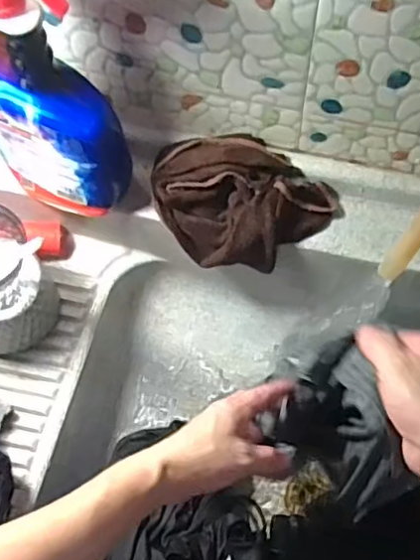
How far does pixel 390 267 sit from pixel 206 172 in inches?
7.92

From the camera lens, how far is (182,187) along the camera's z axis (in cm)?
61.2

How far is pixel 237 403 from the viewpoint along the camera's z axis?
1.584 ft

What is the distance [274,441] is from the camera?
0.712m

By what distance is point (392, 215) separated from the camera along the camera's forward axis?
2.056 feet

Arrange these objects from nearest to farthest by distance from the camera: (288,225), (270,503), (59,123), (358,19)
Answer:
(358,19), (59,123), (288,225), (270,503)

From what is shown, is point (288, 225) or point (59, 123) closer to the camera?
point (59, 123)

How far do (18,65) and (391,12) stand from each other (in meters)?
0.288

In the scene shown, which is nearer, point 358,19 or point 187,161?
point 358,19

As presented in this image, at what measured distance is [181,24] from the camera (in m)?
0.532

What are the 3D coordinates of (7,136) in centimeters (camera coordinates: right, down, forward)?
(-18.4, -12.8, 58.5)

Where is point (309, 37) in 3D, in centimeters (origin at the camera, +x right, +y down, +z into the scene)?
(8.0, -19.1, 50.5)

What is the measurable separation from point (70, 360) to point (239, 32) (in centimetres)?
35.6

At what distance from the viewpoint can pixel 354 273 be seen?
0.626 m

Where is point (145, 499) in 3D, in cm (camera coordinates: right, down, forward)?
(-4.7, 15.8, 41.9)

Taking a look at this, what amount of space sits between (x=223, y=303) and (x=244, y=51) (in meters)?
0.312

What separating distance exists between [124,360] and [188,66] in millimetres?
342

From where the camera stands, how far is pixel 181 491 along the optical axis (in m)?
0.439

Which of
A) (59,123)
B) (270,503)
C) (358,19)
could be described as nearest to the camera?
(358,19)

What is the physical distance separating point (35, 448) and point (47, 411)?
3.9 cm

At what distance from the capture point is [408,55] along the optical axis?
1.623ft

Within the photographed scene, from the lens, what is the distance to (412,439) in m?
0.385

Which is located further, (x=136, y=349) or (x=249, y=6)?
(x=136, y=349)
